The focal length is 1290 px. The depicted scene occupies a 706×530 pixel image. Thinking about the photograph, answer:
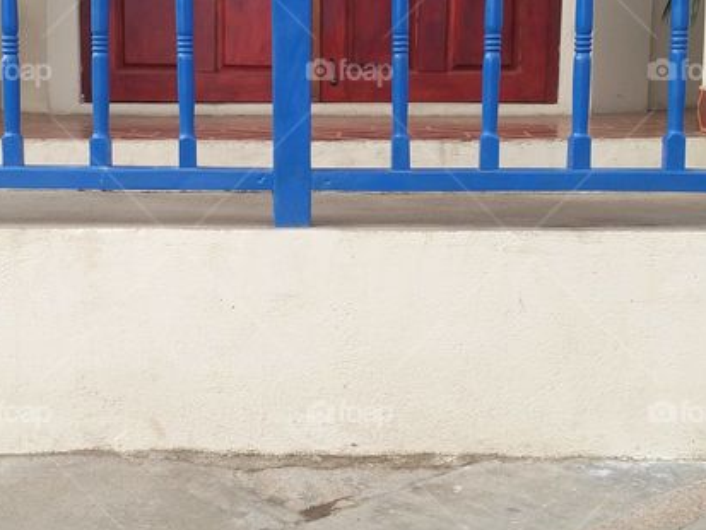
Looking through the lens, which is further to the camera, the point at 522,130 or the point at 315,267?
the point at 522,130

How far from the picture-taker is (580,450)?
3570 mm

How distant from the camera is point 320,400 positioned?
11.6 feet

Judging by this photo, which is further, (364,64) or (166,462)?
(364,64)

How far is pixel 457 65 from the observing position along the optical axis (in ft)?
19.1

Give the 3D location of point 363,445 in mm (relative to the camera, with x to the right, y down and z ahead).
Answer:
(27, 486, 3554)

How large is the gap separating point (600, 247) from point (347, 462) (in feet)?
2.92

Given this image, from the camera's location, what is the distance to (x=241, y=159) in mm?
4713

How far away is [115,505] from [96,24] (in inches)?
49.2

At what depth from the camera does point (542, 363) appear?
11.5 feet

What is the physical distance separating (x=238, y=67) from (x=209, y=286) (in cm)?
249

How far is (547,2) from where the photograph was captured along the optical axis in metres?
5.80

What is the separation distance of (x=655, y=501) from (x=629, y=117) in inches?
104

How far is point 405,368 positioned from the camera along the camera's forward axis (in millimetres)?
3511

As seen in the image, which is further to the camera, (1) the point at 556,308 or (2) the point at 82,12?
(2) the point at 82,12

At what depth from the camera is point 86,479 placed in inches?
134

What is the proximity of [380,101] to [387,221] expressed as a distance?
2307 mm

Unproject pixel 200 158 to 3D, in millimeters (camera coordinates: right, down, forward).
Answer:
(-545, -383, 4604)

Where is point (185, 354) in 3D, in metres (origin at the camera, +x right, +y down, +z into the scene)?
(-0.45, 0.24, 3.50)

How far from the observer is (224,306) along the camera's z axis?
11.4ft

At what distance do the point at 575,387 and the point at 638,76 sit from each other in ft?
8.96
